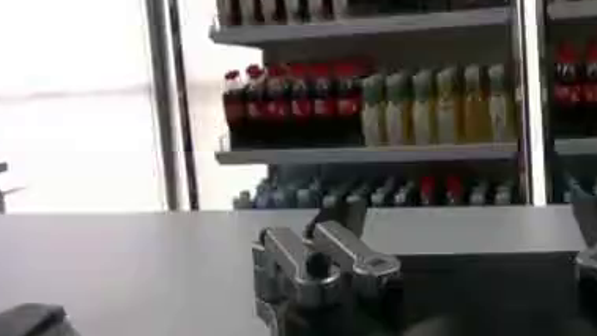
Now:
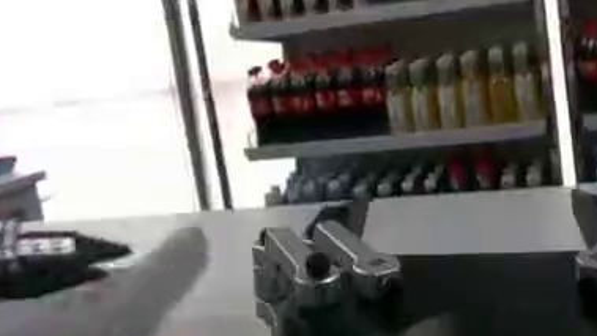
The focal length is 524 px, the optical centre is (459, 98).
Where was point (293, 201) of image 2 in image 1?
[263, 206]
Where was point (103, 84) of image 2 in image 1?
[77, 79]
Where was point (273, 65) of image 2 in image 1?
[251, 70]
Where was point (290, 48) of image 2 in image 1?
[269, 54]
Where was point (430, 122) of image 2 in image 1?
[404, 136]
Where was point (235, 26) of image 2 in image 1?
[216, 29]
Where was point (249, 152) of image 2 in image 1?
[220, 156]
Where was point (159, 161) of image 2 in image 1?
[129, 160]
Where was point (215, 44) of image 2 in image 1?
[193, 47]
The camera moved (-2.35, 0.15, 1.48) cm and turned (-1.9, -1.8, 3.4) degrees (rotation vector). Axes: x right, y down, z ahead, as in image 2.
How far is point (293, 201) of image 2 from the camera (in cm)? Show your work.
In image 1: (263, 206)
Lens distortion: small
Corrected for the turn = (263, 206) rotated by (1.9, 1.8, -3.4) degrees = (289, 198)
Shift in x = 289 − 293 = -4 px, too small to triangulate
Estimated depth ≈ 152.8 cm
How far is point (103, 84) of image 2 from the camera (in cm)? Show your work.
In image 1: (77, 79)
Lens distortion: too large to triangulate
Estimated depth ≈ 237.8 cm
